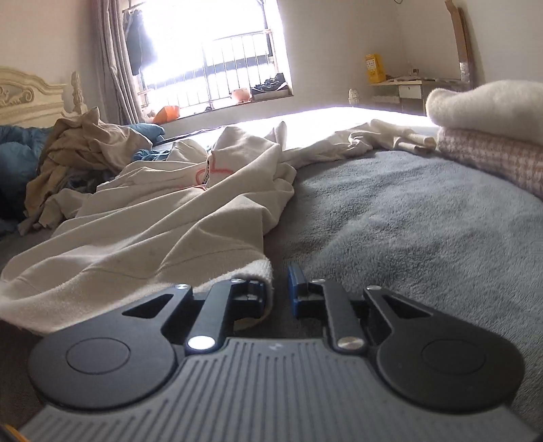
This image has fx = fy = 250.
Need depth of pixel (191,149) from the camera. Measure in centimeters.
48.2
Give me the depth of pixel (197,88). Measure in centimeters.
270.4
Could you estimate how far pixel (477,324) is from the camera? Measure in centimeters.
9.3
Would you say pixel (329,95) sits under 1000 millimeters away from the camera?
No
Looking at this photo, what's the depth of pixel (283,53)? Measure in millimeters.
2088
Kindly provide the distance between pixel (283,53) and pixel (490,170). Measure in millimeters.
2349
